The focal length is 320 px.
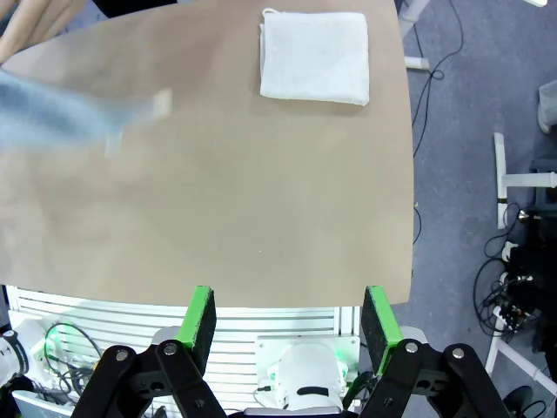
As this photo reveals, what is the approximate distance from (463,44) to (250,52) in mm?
1469

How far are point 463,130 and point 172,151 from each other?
143.0 centimetres

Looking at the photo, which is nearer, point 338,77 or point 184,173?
point 338,77

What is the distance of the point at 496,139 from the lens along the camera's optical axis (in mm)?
1328

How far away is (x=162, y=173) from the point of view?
1.758ft

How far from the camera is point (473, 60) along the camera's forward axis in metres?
1.33

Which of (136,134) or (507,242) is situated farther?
(507,242)

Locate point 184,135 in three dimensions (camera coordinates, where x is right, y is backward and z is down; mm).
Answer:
(-168, -530, -142)

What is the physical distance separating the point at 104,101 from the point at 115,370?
601 millimetres

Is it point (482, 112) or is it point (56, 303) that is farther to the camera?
point (482, 112)

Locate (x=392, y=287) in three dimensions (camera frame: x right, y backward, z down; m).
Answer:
(0.205, -0.537, 0.131)

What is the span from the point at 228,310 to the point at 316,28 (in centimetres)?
61.2

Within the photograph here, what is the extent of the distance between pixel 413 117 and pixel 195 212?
1248 millimetres

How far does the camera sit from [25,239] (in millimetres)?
555

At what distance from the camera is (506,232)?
4.553 ft

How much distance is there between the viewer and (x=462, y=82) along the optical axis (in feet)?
4.42

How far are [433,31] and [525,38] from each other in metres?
0.73

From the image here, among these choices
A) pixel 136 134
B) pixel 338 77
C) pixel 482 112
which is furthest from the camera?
pixel 482 112

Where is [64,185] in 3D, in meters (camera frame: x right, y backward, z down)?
(-0.443, -0.544, -0.061)

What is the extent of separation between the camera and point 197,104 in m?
0.53

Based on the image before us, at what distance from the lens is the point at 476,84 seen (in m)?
1.34

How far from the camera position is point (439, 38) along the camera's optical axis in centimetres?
133.4

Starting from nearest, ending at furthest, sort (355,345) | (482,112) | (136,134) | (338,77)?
(338,77), (136,134), (355,345), (482,112)
